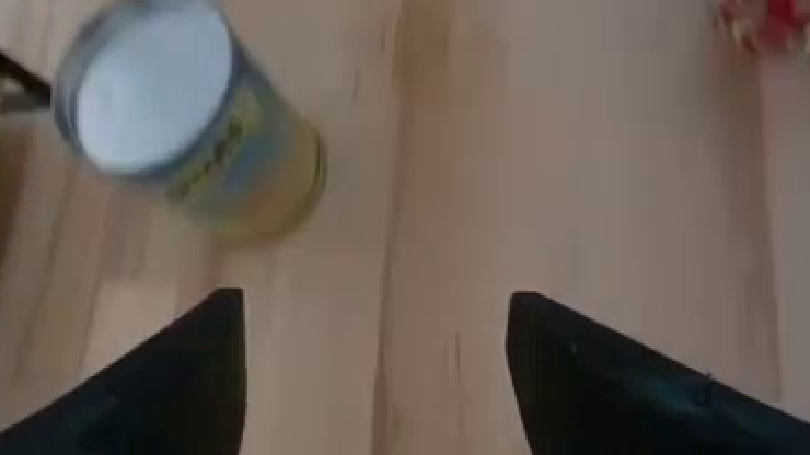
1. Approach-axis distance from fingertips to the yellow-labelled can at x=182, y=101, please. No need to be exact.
About 13 centimeters.
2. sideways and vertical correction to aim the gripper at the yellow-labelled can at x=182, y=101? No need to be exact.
Move the gripper 6 centimeters left and 1 centimeter up.
